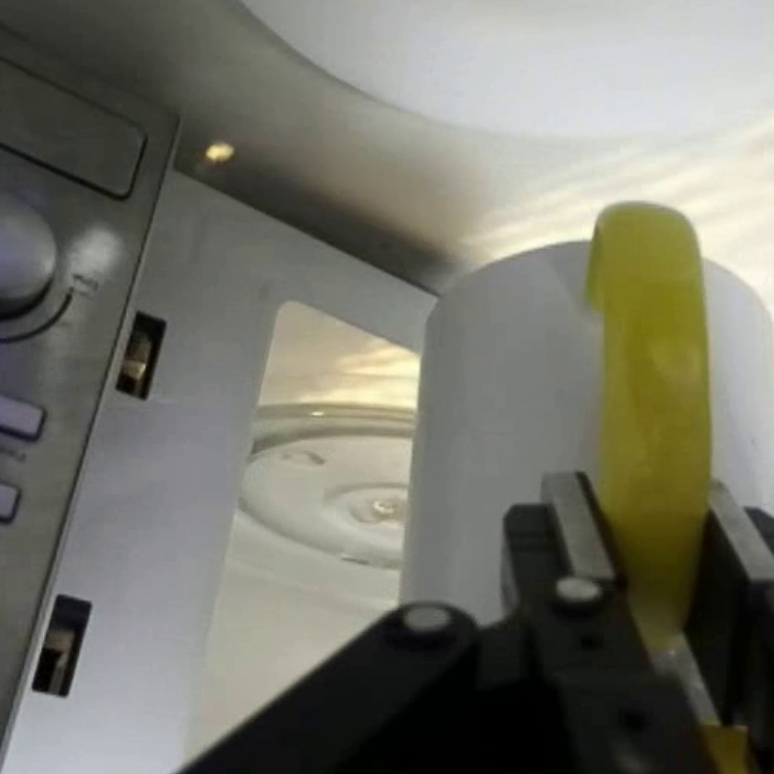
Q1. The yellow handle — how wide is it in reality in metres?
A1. 0.016 metres

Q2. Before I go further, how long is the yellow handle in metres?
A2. 0.074 metres

